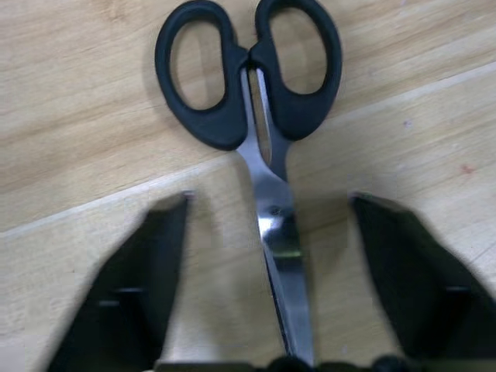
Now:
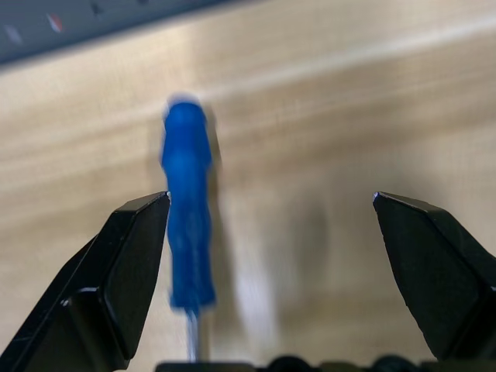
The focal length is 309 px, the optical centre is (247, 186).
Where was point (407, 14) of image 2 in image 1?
out of view
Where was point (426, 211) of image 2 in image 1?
on the gripper
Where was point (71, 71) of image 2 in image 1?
out of view
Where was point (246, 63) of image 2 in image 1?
out of view
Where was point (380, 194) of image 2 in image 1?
on the gripper
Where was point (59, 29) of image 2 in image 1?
out of view
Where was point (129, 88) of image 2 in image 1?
out of view
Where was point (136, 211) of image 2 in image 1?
on the gripper
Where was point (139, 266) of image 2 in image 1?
on the gripper
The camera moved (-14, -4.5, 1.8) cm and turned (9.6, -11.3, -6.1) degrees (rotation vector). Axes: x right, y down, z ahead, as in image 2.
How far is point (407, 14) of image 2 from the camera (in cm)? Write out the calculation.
Same point in image 1: out of view, so can't triangulate
Depth ≈ 15.1 cm
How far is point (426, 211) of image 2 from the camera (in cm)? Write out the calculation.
Same point in image 1: it moves with the camera, so can't triangulate
Depth ≈ 7.8 cm
